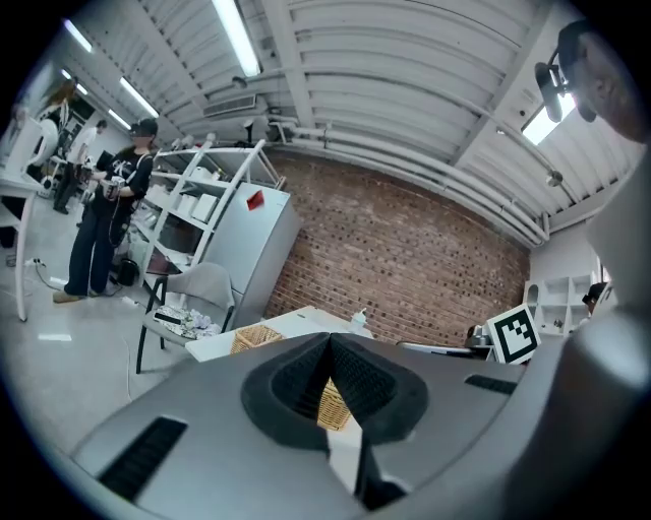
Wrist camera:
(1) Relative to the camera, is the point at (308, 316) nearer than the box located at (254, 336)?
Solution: nope
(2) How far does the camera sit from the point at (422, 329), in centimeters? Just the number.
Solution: 139.2
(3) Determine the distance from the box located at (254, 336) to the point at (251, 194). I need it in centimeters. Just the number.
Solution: 119.9
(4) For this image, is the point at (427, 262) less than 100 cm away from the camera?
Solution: nope
